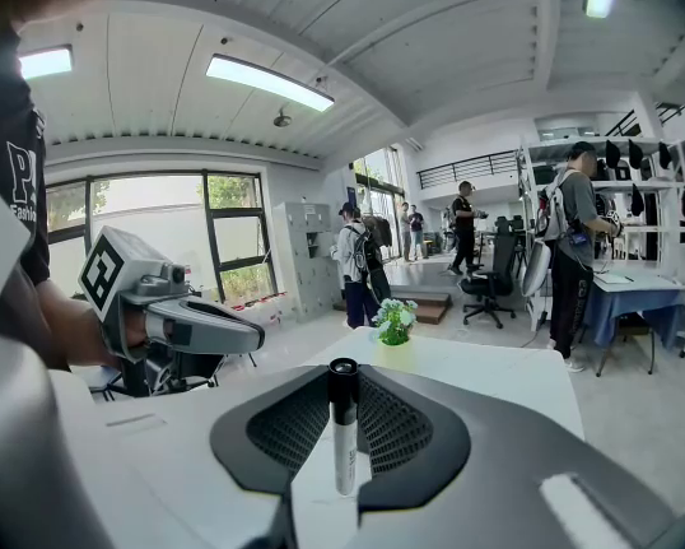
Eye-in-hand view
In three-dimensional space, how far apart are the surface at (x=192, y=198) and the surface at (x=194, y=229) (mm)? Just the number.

484

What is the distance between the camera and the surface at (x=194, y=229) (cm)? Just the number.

237

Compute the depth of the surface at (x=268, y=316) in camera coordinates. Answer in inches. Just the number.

108

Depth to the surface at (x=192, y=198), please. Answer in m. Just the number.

2.33

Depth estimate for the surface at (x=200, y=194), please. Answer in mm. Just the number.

2394

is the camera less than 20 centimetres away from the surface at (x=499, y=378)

No.

